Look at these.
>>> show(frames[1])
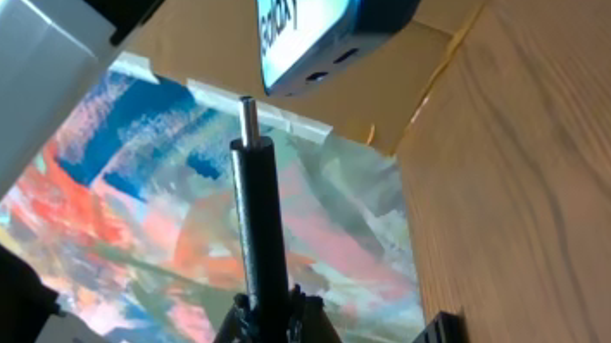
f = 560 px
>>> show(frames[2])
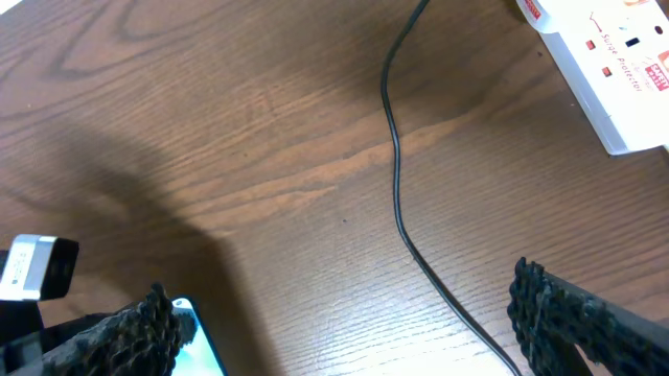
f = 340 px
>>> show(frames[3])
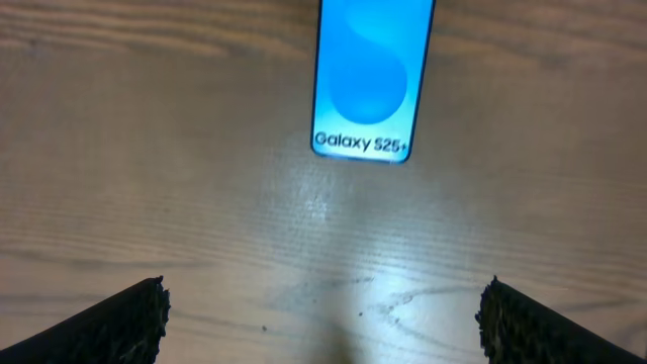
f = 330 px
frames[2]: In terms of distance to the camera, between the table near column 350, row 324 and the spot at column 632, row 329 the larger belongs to the table near column 350, row 324.
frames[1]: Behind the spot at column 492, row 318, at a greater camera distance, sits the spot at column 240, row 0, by 0.229 m.
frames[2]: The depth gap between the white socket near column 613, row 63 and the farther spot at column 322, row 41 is 0.076 m.
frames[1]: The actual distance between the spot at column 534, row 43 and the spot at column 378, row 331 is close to 0.749 m.
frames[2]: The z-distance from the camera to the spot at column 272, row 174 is 0.313 m.
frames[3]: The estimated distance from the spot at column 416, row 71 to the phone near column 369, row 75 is 0.032 m.
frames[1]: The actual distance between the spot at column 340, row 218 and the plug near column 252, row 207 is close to 0.914 m.
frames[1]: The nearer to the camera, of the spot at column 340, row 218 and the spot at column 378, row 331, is the spot at column 340, row 218.
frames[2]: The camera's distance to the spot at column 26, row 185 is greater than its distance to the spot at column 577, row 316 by 0.304 m.
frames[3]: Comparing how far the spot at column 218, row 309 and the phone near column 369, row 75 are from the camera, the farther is the spot at column 218, row 309.
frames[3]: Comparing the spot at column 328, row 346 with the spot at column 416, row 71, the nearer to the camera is the spot at column 416, row 71.
